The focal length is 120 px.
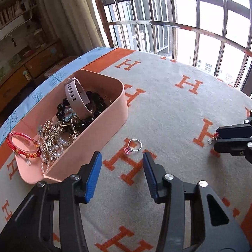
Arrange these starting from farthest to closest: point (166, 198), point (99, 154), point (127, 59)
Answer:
point (127, 59) → point (99, 154) → point (166, 198)

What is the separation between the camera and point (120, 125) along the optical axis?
0.159m

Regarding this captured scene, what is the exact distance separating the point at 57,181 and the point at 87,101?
0.135 m

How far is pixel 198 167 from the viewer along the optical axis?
116 millimetres

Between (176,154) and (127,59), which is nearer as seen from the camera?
(176,154)

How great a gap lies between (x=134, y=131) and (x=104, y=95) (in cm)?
8.1

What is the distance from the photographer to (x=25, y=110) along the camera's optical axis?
0.807 ft

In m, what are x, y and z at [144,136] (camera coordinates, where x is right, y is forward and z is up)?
(0.024, 0.151, -0.013)

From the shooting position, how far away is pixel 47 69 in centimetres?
72.6

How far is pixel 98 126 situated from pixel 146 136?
6.2cm

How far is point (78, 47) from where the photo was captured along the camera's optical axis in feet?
2.117

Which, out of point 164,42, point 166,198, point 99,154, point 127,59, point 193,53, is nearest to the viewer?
point 166,198

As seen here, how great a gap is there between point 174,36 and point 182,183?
61.8 cm

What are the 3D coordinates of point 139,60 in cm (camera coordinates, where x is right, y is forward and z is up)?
(3.4, 26.6, 16.3)

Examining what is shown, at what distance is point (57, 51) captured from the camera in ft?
2.304

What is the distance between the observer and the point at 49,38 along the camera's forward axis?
762mm

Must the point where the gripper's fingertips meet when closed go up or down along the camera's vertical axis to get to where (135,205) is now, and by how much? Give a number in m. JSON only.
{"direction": "down", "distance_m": 0.054}

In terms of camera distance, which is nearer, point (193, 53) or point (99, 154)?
point (99, 154)

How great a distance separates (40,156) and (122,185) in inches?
5.26

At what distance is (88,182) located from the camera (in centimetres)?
7.4

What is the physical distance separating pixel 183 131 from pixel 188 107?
4.5 cm

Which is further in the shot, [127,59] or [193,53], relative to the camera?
[193,53]

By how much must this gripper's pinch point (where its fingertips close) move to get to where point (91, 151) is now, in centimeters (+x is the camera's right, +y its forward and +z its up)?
(-3.6, 0.1, 0.1)

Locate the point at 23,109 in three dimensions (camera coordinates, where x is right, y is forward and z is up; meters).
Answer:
(-0.296, 0.251, 0.045)

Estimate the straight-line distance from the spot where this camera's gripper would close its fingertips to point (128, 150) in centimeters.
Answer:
1.4

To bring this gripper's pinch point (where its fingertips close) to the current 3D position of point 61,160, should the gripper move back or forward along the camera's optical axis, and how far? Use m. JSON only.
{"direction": "back", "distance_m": 0.032}

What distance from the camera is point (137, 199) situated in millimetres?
110
